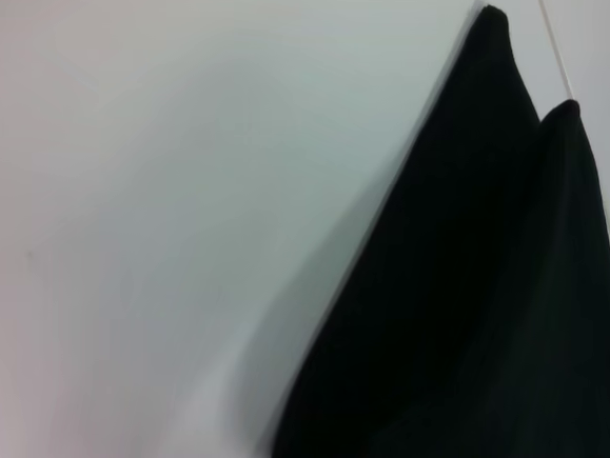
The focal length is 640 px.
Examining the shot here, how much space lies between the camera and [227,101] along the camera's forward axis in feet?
0.55

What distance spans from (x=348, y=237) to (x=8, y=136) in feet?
0.36

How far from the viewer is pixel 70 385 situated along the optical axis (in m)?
0.14

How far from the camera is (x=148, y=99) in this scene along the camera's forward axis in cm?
14.9

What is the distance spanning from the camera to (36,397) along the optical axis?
130mm

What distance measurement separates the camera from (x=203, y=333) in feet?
0.53

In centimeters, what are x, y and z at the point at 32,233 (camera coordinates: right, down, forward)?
(-5.4, 0.1, 12.8)

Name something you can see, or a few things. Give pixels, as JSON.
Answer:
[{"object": "black shirt", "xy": [491, 330]}]

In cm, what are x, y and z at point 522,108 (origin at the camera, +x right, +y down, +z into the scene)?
(9.2, -5.1, 27.8)

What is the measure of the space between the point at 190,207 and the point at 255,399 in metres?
0.06

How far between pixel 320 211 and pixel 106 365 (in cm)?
8.1

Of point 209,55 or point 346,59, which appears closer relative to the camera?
point 209,55

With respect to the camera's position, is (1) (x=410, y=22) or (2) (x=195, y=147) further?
(1) (x=410, y=22)

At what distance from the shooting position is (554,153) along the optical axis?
279mm

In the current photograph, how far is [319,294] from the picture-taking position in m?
0.20

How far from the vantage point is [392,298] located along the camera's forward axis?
21.9 centimetres

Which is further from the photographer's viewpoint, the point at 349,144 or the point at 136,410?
the point at 349,144

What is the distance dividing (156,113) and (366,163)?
0.08m
